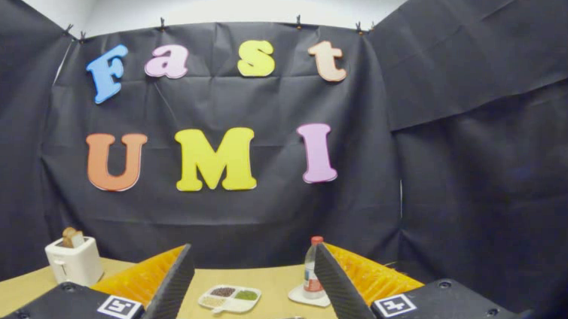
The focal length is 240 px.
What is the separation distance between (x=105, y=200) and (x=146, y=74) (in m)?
0.790

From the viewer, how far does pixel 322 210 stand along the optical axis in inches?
41.78

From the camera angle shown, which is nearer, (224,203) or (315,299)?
(315,299)

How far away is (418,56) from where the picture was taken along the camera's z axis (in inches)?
37.45

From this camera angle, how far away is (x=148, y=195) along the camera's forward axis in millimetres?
931

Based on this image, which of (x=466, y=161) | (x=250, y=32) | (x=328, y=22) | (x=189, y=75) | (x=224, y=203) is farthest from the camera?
(x=328, y=22)

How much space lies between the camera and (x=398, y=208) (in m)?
1.065

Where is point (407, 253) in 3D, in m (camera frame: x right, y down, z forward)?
(0.582, 0.505, 0.938)

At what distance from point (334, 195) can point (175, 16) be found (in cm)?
168.3

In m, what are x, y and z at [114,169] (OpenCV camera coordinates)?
(-0.778, 0.070, 0.923)

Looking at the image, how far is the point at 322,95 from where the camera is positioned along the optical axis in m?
1.214

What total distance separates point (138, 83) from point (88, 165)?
0.567m

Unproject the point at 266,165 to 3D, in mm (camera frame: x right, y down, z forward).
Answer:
(-77, 29, 1069)

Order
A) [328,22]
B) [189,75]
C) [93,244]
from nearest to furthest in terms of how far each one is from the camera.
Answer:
[93,244] < [189,75] < [328,22]

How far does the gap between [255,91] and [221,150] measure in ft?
1.273

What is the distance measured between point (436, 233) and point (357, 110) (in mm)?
797

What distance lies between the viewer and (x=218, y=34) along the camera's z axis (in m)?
1.218

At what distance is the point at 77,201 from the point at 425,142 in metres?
1.650

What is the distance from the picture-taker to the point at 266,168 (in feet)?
3.491

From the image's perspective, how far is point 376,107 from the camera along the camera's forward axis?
1.202 metres

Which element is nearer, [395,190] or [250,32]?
[395,190]

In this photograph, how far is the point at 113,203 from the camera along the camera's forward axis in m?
0.883
